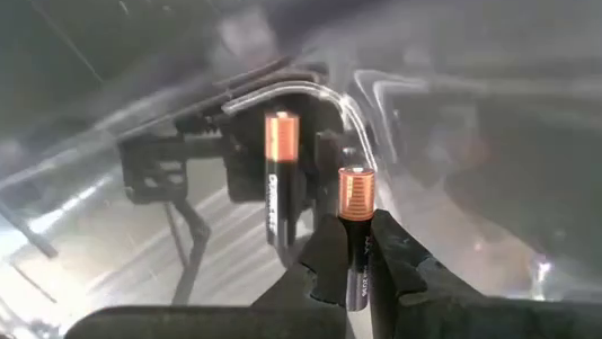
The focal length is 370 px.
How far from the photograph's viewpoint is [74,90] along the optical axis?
114 mm

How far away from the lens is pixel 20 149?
0.387 feet

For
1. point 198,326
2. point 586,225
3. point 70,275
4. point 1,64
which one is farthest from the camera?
point 586,225

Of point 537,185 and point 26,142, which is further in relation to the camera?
point 537,185

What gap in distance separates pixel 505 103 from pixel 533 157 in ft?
0.090

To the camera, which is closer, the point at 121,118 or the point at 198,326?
the point at 198,326

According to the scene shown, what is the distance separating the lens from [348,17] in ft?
0.383

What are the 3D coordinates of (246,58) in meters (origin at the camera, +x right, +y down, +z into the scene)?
(-0.017, -0.036, 0.115)

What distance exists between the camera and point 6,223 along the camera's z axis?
0.412 feet

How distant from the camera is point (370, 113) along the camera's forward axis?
5.05 inches

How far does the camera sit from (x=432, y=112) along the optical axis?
0.436 ft

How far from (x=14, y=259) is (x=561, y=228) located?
21.7cm

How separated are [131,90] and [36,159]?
0.040 metres

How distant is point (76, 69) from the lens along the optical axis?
0.112 metres

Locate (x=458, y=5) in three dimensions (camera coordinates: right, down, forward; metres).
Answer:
(0.053, -0.055, 0.120)

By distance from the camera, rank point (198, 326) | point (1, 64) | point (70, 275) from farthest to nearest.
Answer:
point (70, 275), point (1, 64), point (198, 326)

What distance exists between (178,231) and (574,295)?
178 millimetres

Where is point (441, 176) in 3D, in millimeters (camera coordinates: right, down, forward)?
(55, 3, 140)

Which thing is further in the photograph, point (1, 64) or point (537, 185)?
point (537, 185)

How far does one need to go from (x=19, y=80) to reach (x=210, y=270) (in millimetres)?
86

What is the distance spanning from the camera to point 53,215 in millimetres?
126

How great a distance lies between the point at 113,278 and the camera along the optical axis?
13.1cm

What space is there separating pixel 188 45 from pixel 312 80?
0.040 metres
